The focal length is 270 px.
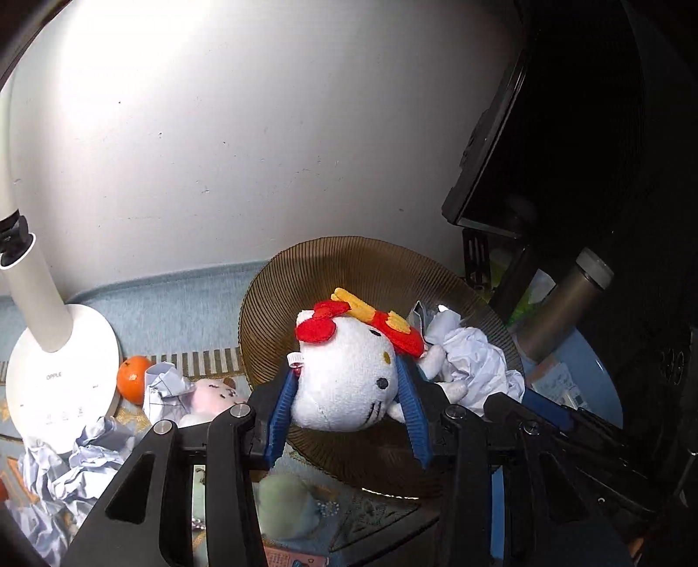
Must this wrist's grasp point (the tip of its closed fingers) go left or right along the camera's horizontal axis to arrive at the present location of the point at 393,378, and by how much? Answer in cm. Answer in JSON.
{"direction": "right", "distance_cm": 2.1}

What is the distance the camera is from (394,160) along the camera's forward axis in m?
0.256

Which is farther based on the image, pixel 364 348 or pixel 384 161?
pixel 384 161

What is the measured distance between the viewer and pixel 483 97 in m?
0.227

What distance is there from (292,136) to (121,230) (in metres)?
0.179

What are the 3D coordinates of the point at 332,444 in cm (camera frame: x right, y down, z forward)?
(-1.0, 10.9, 16.9)

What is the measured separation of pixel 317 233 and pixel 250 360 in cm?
16.5

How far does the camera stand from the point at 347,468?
143mm

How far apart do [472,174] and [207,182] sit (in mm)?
216

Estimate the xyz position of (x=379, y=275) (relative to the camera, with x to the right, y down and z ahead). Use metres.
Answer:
(0.040, -0.019, 0.322)

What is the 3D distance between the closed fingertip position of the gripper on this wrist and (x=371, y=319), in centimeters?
2.7

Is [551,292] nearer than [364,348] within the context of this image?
No

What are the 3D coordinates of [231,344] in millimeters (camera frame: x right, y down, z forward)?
(-108, 50, 234)

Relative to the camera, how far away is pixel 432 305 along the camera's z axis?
0.313m

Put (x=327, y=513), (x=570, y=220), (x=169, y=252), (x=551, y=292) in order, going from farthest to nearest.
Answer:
1. (x=551, y=292)
2. (x=570, y=220)
3. (x=169, y=252)
4. (x=327, y=513)

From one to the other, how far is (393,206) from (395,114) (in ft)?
0.362

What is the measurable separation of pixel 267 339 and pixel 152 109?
8.31 inches

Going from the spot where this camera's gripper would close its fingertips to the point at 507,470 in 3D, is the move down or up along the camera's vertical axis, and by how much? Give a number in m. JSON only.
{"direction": "down", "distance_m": 0.024}

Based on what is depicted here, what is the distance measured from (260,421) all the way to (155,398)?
10.4cm

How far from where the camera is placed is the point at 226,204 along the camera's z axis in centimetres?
21.7

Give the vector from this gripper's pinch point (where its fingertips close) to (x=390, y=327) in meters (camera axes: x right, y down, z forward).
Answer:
(0.024, -0.015, 0.012)

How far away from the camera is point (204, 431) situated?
0.236 feet

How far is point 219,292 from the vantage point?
0.262 m

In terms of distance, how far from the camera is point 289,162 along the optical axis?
21.6 cm

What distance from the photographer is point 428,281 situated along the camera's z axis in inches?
12.42

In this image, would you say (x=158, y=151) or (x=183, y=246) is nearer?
(x=158, y=151)

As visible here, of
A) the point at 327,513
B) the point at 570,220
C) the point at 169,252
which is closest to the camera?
the point at 327,513
